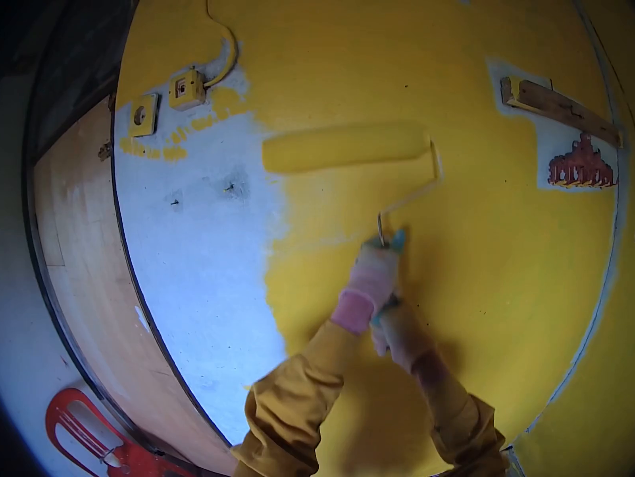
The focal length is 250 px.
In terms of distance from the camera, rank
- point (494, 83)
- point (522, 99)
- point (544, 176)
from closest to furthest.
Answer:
point (522, 99)
point (494, 83)
point (544, 176)

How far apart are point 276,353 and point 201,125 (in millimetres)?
465

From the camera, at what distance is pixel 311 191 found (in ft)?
1.259

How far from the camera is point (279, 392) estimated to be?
0.778ft

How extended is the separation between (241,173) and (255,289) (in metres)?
0.208

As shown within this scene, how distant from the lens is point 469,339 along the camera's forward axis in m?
0.431

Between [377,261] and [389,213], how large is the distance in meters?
0.131

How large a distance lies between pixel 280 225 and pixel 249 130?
16.8 centimetres

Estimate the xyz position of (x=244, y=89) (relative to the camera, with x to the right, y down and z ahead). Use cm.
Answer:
(-12.6, -24.4, 33.6)

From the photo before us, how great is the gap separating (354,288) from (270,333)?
255mm

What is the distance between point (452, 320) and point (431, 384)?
8.79 inches

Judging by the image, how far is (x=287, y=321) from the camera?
44.5 cm

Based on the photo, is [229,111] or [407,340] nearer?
[407,340]

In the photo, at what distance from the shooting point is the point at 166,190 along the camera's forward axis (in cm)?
38.9

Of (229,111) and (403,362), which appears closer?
(403,362)

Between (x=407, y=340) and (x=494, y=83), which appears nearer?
(x=407, y=340)

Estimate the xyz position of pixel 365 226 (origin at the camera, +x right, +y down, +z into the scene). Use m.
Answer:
(0.078, -0.019, 0.396)

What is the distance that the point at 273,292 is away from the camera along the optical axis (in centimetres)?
43.2

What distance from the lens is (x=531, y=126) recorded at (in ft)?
1.028

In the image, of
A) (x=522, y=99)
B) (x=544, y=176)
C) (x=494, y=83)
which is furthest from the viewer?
(x=544, y=176)

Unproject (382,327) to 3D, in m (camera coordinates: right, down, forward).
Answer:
(0.082, 0.114, 0.292)

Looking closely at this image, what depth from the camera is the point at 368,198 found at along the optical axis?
38.4cm

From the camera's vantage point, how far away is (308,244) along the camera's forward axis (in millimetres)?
406
